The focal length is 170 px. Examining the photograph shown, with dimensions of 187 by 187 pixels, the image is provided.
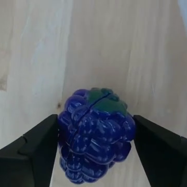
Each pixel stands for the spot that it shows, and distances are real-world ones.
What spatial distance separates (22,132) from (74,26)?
93 mm

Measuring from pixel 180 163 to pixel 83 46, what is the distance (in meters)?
0.095

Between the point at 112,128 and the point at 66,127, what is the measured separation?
0.083ft

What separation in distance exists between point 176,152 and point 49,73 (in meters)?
0.098

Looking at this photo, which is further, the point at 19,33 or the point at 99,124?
the point at 19,33

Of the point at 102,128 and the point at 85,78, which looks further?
the point at 85,78

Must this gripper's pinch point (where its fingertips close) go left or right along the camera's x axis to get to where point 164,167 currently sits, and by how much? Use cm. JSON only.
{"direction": "right", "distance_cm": 2.7}

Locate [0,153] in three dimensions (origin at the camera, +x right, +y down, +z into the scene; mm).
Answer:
(-34, 22, 59)

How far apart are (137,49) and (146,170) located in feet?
0.262

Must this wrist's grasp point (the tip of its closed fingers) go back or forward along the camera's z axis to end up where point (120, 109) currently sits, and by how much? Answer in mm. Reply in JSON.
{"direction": "back", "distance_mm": 17}

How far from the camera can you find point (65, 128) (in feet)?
0.305

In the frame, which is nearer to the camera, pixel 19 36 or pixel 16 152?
pixel 16 152

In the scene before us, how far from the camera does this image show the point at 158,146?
78 millimetres

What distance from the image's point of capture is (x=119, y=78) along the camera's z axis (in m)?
0.125

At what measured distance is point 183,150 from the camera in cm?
6.4

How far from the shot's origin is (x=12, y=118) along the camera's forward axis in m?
0.132

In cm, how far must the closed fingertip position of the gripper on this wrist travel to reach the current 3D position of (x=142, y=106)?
3.7

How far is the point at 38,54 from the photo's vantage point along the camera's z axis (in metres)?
0.128

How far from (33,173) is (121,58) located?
0.095 metres

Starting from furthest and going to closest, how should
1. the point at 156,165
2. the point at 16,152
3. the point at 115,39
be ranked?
the point at 115,39
the point at 156,165
the point at 16,152

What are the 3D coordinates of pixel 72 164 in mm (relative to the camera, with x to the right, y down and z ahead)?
(-12, 40, 93)

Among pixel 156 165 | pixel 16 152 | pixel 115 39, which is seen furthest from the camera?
pixel 115 39

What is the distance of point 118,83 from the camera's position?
12.5cm

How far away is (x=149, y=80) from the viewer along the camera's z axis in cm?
12.4

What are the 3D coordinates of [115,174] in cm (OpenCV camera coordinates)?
(1.6, 6.2, 12.9)

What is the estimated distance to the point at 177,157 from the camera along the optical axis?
0.215 ft

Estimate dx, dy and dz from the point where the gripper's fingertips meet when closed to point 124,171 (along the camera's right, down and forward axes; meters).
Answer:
(0.020, 0.040, 0.019)
